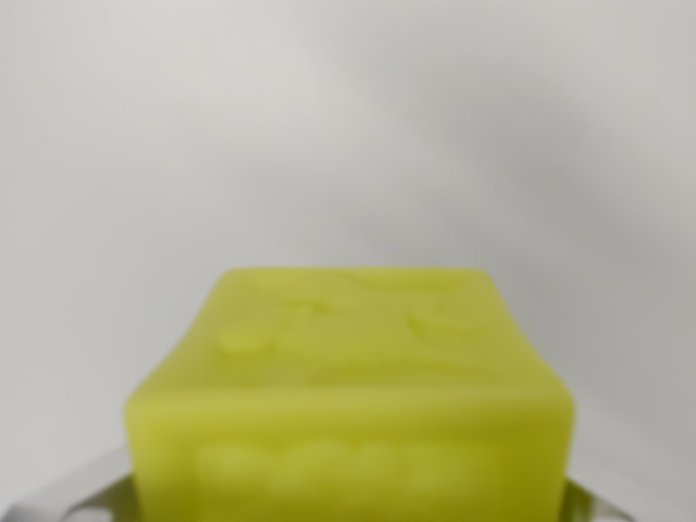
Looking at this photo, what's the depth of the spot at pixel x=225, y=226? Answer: 35.3 centimeters
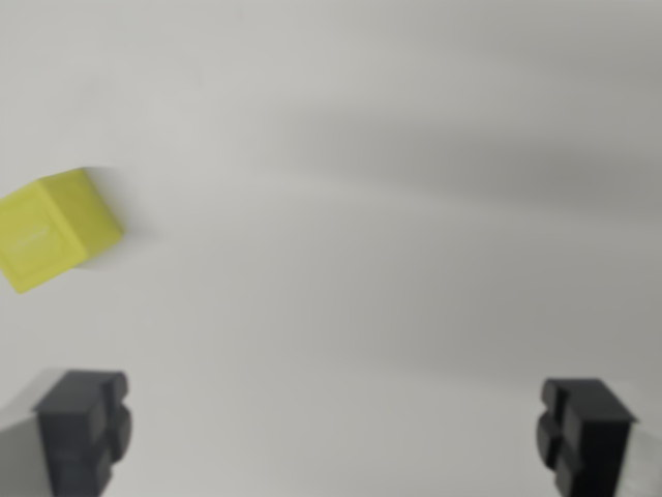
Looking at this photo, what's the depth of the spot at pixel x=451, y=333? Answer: 38.6 centimeters
